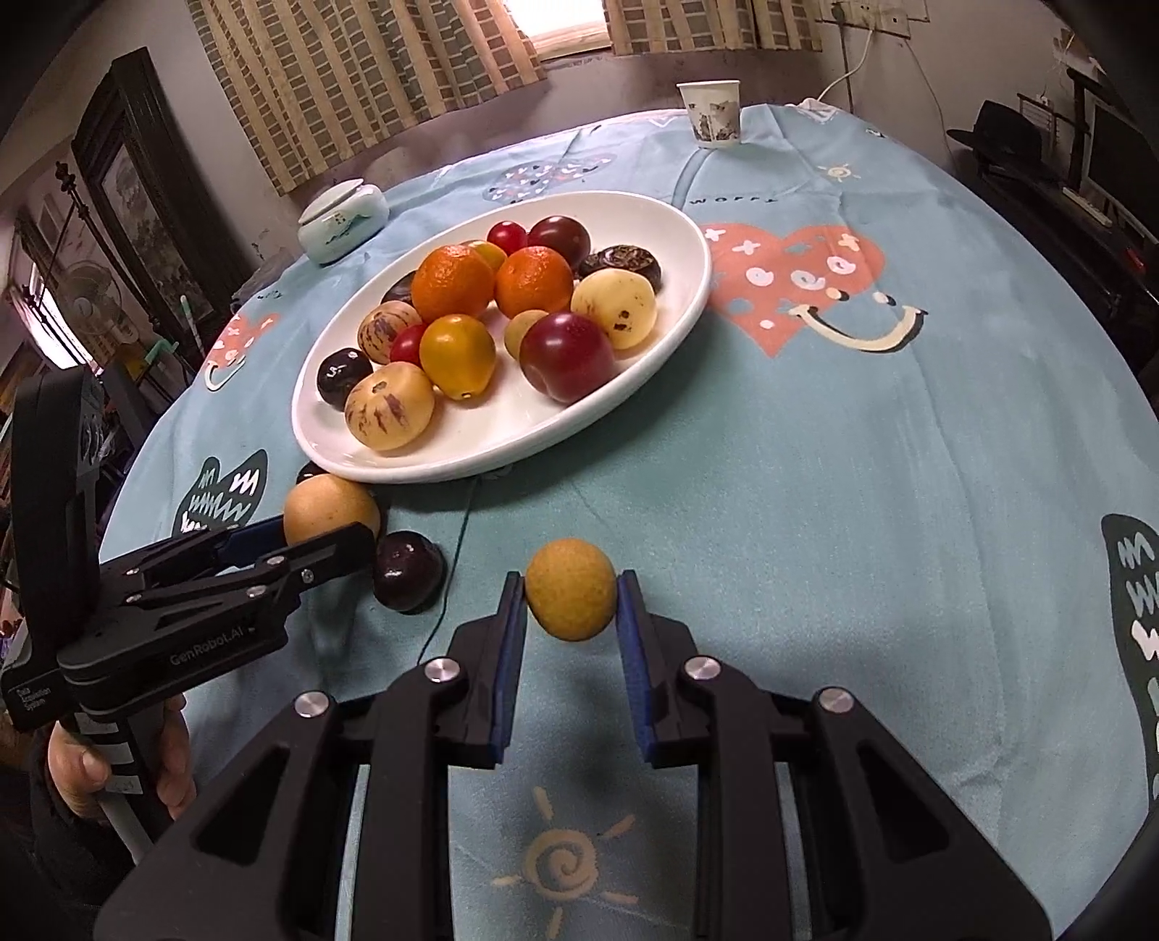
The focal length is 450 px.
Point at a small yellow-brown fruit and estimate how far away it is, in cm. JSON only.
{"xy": [324, 504], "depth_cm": 16.8}
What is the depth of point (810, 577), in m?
0.130
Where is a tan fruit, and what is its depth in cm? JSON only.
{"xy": [617, 299], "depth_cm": 18.3}
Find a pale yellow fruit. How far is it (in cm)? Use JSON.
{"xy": [569, 583], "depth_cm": 11.0}
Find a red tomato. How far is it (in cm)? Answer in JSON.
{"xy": [508, 237], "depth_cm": 27.6}
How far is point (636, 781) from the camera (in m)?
0.109
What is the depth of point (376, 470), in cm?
16.6
